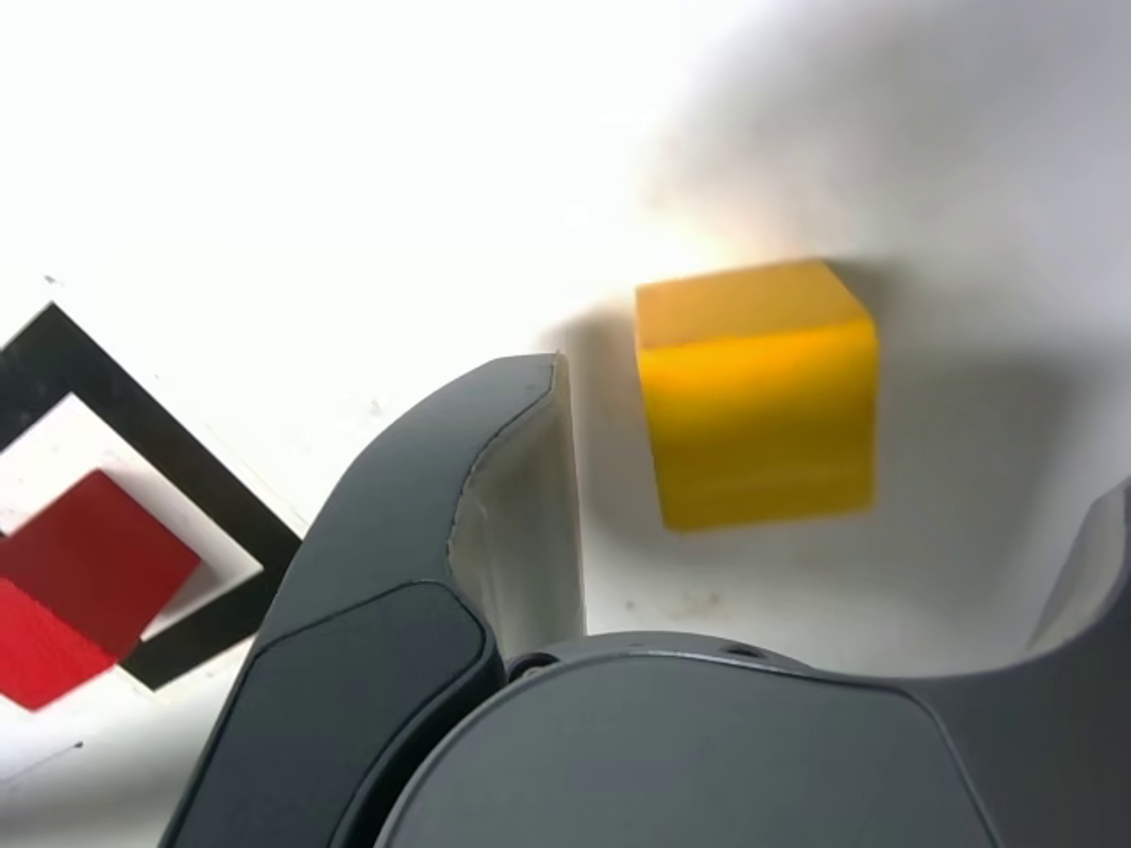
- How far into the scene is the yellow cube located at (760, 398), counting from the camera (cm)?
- about 12.3 cm
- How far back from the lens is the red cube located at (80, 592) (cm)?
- about 17.3 cm
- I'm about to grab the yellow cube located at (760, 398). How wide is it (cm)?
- about 4.1 cm
